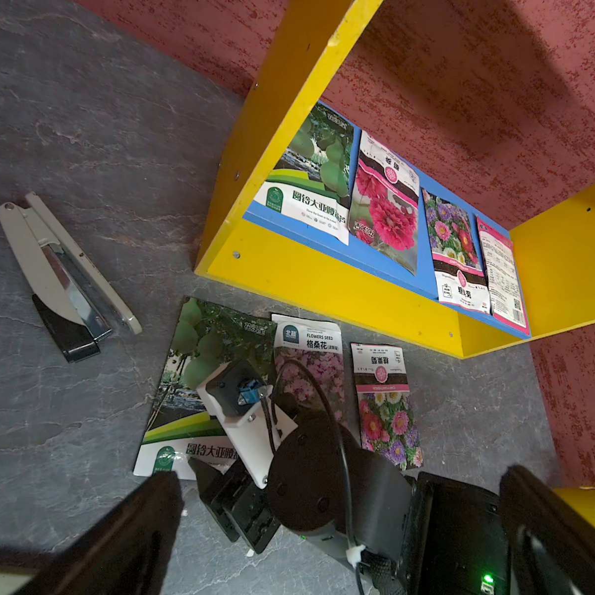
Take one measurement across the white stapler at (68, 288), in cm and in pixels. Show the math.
Real size ≈ 13.5 cm
Edge pixels: (16, 205), (101, 339)
Size in pixels = √((101 − 16)² + (339 − 205)²) = 159 px
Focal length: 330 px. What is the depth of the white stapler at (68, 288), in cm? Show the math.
Distance = focal length × real size / size in pixels = 330 × 13.5 / 159 = 28.0 cm
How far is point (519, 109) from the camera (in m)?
0.606
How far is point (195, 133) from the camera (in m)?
0.472
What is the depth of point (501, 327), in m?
0.513
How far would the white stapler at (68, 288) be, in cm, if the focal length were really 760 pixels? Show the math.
Distance = focal length × real size / size in pixels = 760 × 13.5 / 159 = 64.5 cm
